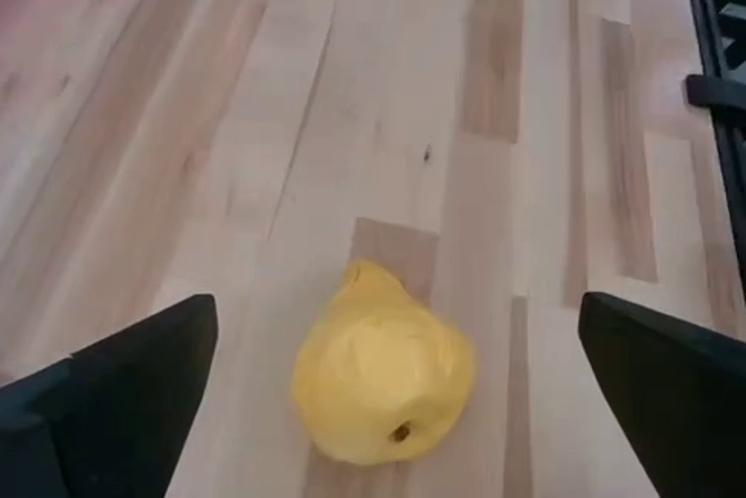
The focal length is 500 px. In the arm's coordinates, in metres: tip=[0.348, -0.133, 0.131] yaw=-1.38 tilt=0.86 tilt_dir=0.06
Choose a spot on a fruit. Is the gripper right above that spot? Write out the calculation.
Fruit: pixel (385, 361)
Where the gripper would land: (362, 380)
Error right in the picture ≈ 0.008 m
Error up in the picture ≈ 0.007 m
Picture right, in the arm's axes = (cos(yaw), sin(yaw)) = (cos(-1.38), sin(-1.38)) = (0.190, -0.982)
Picture up, in the arm's axes = (-sin(yaw), cos(yaw)) = (0.982, 0.190)
Move = error right × picture right + error up × picture up = 0.008 × (0.190, -0.982) + 0.007 × (0.982, 0.190) = (0.008, -0.007) m
New position = tip + move = (0.348, -0.133) + (0.008, -0.007) = (0.356, -0.140) m
Distance to move = √(0.008² + (-0.007)²) = 0.011 m
Lined up (within 0.02 m)? 0.011 < 0.02, so yes
